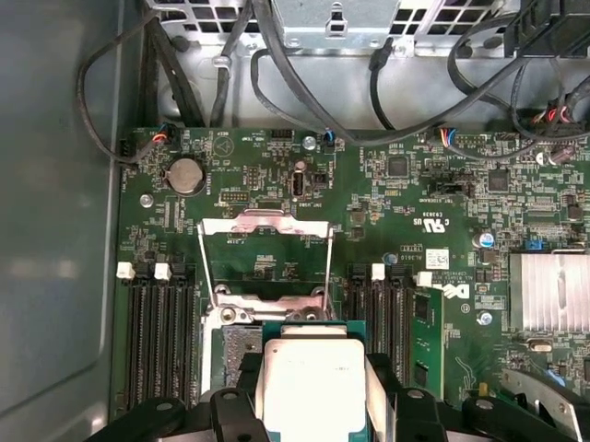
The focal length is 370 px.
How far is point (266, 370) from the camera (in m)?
0.153
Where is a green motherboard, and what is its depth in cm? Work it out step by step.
Position in the image: (439, 230)
Opposite edges: (127, 273), (541, 273)
Size in the image = 541 - 127 = 414 px
Real size: about 22.2 cm
Depth = focal length * real size / size in the image = 370 * 22.2 / 414 = 19.8 cm
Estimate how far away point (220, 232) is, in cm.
21.1
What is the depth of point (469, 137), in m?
0.213
